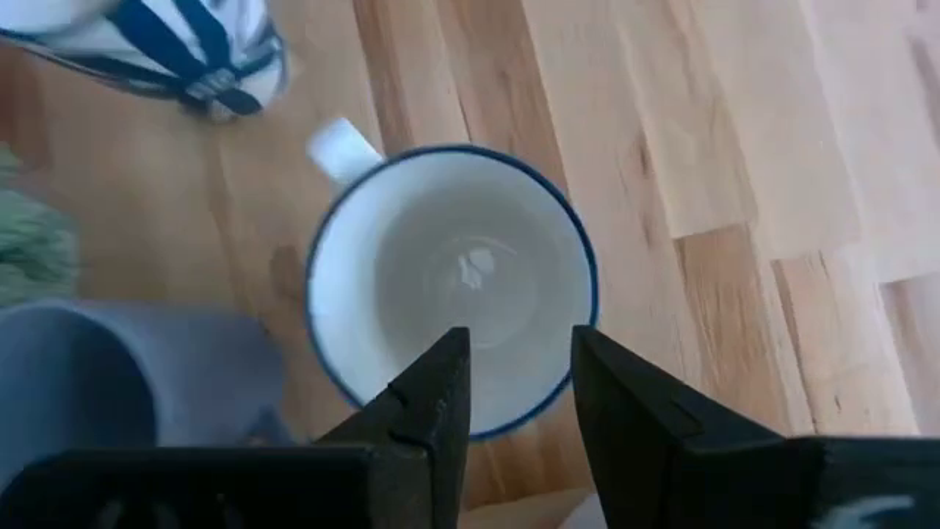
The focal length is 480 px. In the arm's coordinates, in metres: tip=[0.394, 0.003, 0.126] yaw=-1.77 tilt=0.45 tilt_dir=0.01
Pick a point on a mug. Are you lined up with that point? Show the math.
Mug: at (451, 247)
Going straight down, the gripper lands at: (526, 336)
Offset right in the picture ≈ -0.024 m
Offset up in the picture ≈ 0.028 m
Picture right, in the arm's axes = (cos(yaw), sin(yaw)) = (cos(-1.77), sin(-1.77)) = (-0.198, -0.980)
Picture up, in the arm's axes = (-sin(yaw), cos(yaw)) = (0.980, -0.198)
Move = offset right * picture right + offset up * picture up = -0.024 * (-0.198, -0.980) + 0.028 * (0.980, -0.198) = (0.032, 0.018) m
Goal = tip + move = (0.394, 0.003) + (0.032, 0.018) = (0.426, 0.021) m
Length of the move = sqrt(0.032^2 + 0.018^2) = 0.037 m
Lined up (within 0.02 m)? 0.037 >= 0.02, so no
